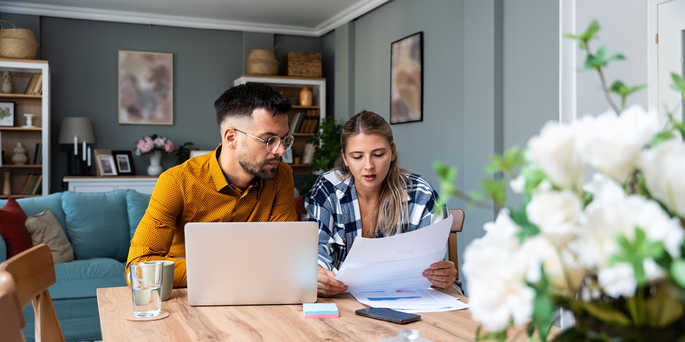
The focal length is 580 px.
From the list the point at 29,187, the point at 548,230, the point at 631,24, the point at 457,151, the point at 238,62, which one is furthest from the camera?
the point at 238,62

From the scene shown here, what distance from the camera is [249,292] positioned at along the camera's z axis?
1.46m

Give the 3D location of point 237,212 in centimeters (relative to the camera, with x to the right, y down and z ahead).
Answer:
(-36, 14, 203)

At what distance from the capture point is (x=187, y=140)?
642cm

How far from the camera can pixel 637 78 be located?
3240 mm

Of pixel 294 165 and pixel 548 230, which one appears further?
pixel 294 165

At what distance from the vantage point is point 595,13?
3.19 metres

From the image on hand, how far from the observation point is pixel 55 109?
19.5 ft

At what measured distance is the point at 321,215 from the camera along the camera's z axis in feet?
6.63

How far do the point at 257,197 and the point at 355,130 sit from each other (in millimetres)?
421

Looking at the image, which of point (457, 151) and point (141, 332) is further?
point (457, 151)

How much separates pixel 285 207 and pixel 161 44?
478 cm

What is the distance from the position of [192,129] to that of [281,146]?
184 inches

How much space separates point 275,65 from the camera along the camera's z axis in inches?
248

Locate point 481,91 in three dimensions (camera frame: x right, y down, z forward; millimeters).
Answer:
(942, -540, 3945)

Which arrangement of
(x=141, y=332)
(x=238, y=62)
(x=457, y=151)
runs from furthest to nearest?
(x=238, y=62), (x=457, y=151), (x=141, y=332)

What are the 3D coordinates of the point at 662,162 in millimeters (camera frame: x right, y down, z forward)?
(284, -8, 518)

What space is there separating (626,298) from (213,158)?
5.52 ft

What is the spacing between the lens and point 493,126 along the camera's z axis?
3797mm

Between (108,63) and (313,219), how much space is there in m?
4.91

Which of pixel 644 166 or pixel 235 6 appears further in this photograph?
pixel 235 6

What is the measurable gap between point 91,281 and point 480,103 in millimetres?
2707

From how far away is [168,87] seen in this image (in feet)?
20.8
